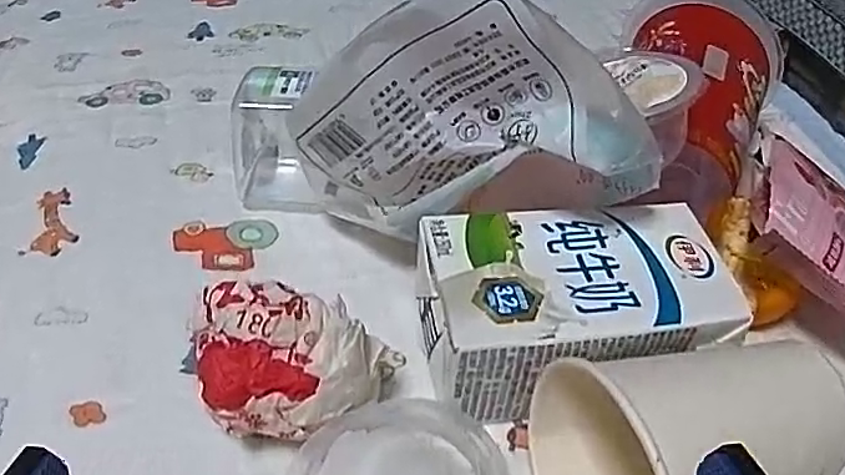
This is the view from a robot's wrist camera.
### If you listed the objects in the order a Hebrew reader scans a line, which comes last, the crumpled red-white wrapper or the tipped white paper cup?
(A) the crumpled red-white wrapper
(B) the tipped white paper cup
A

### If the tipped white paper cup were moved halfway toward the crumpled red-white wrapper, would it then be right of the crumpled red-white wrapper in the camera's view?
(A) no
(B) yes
B

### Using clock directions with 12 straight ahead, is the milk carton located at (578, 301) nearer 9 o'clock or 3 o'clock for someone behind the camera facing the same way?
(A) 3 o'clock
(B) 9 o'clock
A

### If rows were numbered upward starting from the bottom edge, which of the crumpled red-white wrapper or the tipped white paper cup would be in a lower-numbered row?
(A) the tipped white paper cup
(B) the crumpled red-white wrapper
A

